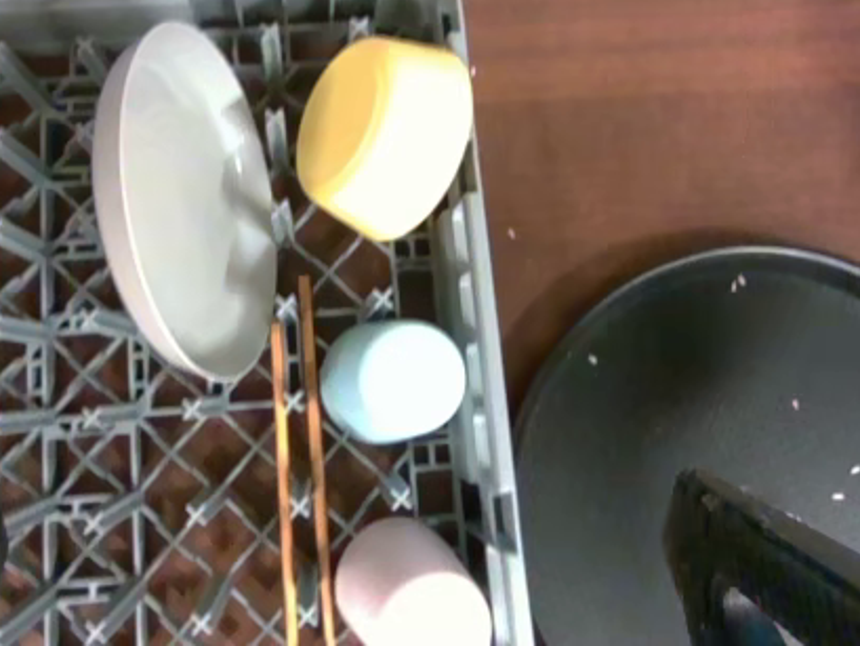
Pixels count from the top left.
**Question:** Lateral offset direction of the small yellow bowl at (387, 118) relative to the TCP: left or right? Use a full sentence.
**Answer:** Measured against the claw, the small yellow bowl at (387, 118) lies right.

**Question:** 20 cm forward along the gripper axis — would that still leave it short of the pink cup at (411, 596)? (yes/no)
**Answer:** no

**Question:** sideways + vertical offset from gripper axis to the pink cup at (411, 596)
Use a full sentence.
**Answer:** The planar move that aligns the end effector with the pink cup at (411, 596) is 3.6 cm right and 21.8 cm down.

**Question:** Along the direction of approach, how far does the small yellow bowl at (387, 118) lie ahead of the tips? Use a full sentence.
**Answer:** The forward distance from the fingertips along the tool axis to the small yellow bowl at (387, 118) is 27.7 cm.

